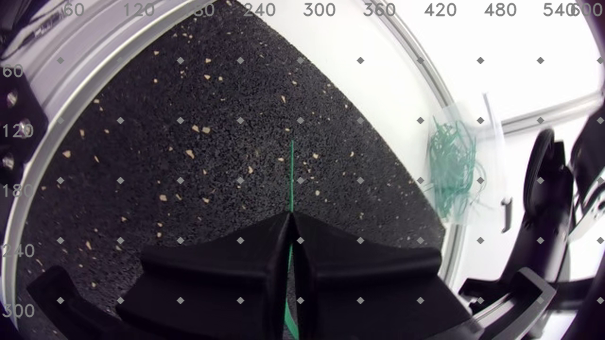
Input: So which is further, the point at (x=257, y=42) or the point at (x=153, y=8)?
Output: point at (x=257, y=42)
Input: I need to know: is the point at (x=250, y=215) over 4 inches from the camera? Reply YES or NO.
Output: YES.
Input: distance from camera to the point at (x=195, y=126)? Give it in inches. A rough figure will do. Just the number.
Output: 6
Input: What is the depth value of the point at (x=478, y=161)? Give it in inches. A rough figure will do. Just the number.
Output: 10
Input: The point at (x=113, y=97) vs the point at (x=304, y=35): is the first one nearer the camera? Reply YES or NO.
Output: YES.
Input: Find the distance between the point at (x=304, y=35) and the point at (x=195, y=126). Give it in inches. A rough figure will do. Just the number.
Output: 8
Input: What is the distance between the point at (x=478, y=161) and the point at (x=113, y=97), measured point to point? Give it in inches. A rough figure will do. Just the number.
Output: 19
